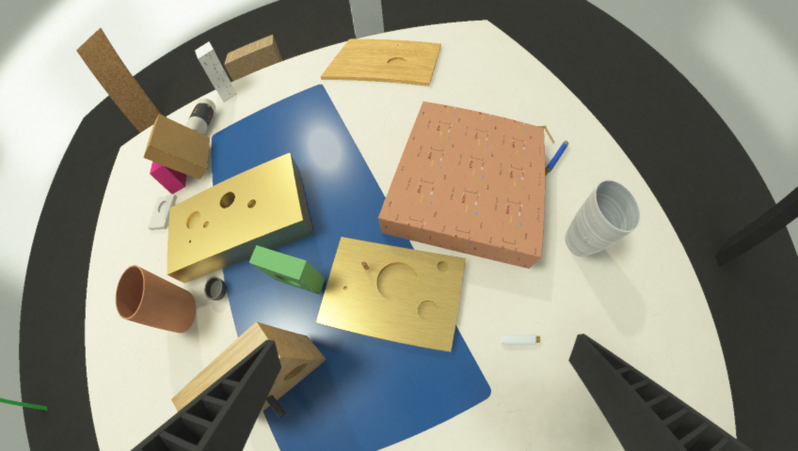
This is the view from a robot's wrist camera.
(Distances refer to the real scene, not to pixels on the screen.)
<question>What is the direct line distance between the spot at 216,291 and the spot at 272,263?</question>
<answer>roughly 13 centimetres</answer>
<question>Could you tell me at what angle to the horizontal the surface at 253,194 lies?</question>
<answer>roughly 0 deg</answer>
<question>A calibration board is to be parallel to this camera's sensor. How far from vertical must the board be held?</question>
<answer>roughly 63 deg</answer>
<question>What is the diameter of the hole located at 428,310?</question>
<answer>roughly 2 centimetres</answer>
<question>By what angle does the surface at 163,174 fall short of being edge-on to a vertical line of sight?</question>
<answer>roughly 0 deg</answer>
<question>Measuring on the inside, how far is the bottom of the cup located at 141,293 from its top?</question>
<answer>roughly 10 centimetres</answer>
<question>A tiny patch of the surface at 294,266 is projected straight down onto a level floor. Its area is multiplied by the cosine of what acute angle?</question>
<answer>roughly 0 deg</answer>
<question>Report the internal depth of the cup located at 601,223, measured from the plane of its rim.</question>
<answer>roughly 9 centimetres</answer>
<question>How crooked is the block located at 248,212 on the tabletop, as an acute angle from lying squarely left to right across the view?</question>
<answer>roughly 20 deg</answer>
